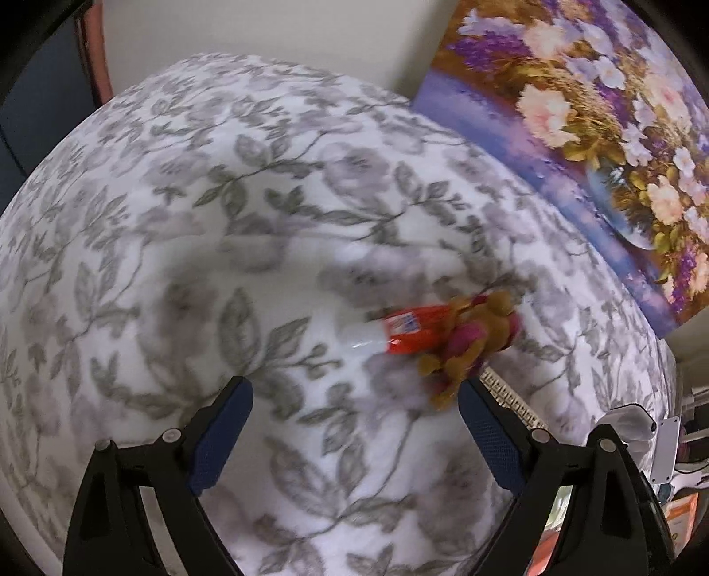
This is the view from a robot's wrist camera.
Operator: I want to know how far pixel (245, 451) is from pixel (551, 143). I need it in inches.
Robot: 16.3 inches
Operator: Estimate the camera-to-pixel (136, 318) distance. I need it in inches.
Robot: 5.4 inches
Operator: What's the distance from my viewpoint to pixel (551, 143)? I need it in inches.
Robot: 8.5 inches
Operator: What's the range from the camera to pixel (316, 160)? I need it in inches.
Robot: 8.4 inches
